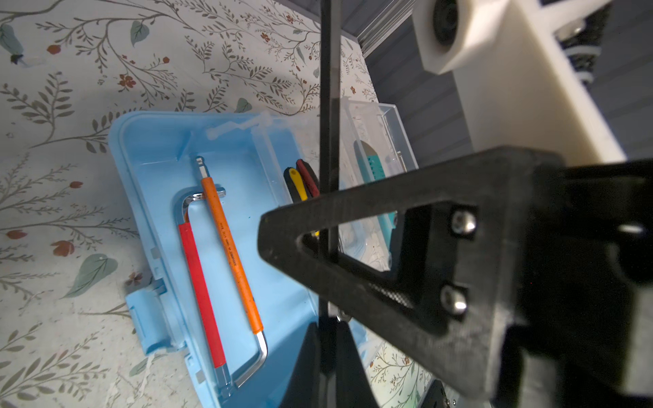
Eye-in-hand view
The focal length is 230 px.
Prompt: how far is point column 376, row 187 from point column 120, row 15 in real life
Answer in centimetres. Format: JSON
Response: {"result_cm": 33.0}

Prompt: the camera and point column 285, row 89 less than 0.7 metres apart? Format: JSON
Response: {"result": true}

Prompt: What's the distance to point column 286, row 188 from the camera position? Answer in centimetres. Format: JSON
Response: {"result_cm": 21.5}

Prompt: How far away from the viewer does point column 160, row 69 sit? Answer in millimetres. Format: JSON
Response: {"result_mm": 248}

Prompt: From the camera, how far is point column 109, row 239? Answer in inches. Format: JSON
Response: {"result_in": 7.4}

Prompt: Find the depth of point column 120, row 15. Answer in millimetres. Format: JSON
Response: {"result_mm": 235}

